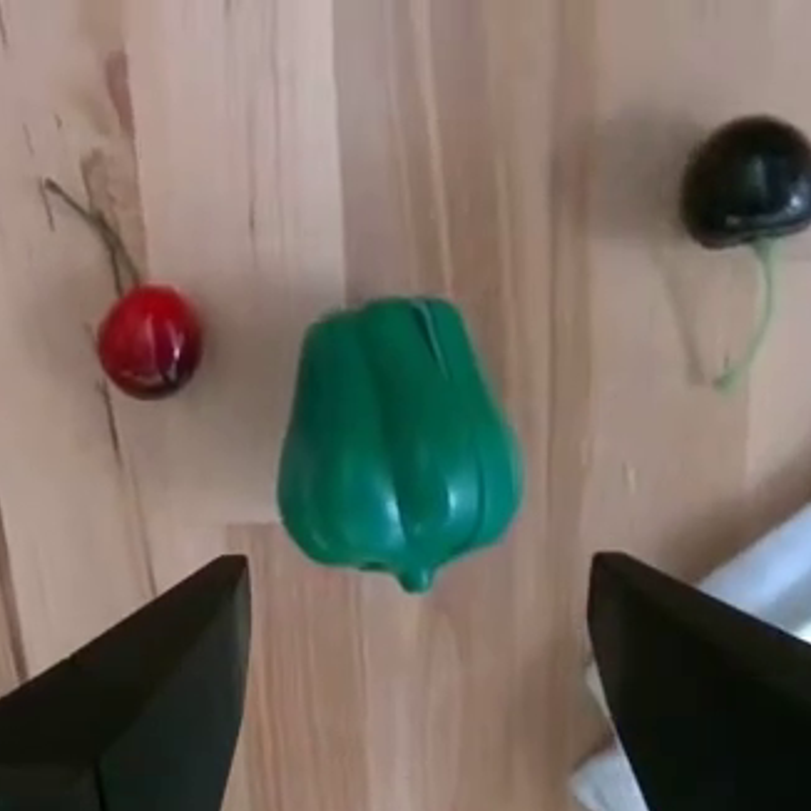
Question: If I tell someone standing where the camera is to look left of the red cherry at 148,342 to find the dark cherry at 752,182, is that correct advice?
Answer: no

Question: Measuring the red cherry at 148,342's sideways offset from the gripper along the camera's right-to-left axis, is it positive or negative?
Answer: positive

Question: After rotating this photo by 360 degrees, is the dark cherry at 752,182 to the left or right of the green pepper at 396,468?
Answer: right

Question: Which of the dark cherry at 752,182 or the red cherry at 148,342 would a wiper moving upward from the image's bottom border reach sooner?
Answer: the red cherry

